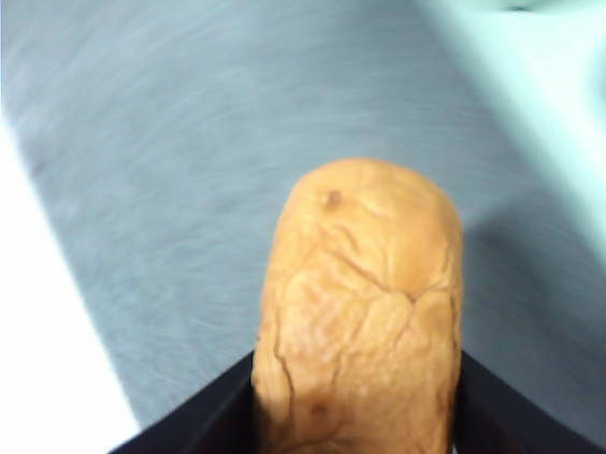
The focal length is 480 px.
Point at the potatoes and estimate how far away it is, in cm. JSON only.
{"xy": [359, 334], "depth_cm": 8.7}
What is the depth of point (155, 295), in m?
0.236
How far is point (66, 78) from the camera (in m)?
0.263
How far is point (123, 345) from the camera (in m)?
0.235
